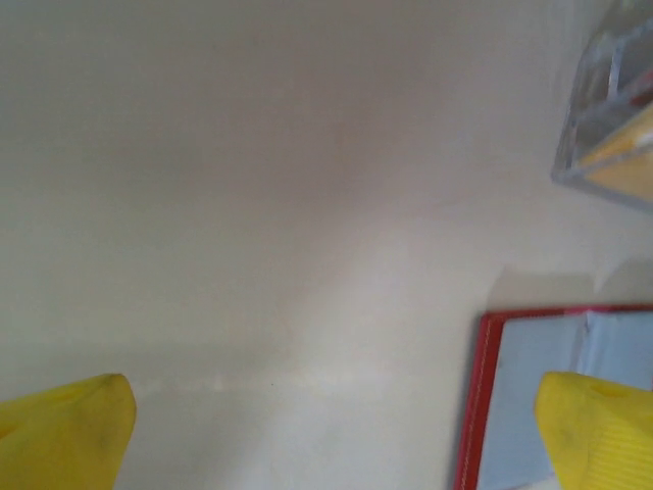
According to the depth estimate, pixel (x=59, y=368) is 12.8 centimetres from the camera.
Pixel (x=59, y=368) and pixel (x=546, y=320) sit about 21.1 centimetres from each other.
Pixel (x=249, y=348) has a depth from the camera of 15.1 centimetres.
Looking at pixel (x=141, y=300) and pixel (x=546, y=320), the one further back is pixel (x=546, y=320).
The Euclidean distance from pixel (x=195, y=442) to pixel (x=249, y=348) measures 4.0 centimetres.
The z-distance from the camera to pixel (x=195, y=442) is 14.9 centimetres.
